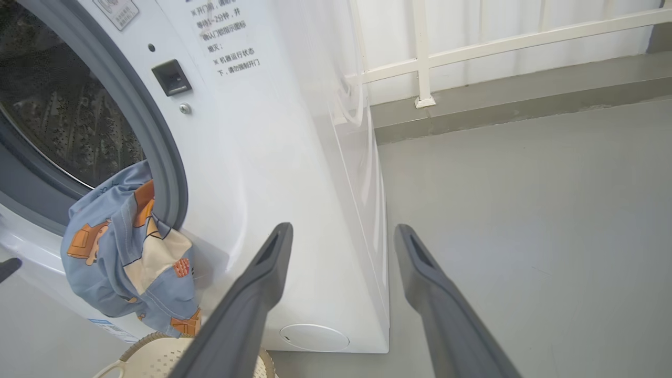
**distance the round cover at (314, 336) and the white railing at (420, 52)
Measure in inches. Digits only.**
31.7

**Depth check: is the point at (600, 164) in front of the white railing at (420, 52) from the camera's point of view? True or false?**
true

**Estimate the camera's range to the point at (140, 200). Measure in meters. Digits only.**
0.283

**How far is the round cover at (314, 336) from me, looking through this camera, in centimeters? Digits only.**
36.3

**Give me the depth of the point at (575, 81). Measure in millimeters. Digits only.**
752

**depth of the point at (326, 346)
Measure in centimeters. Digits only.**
38.1

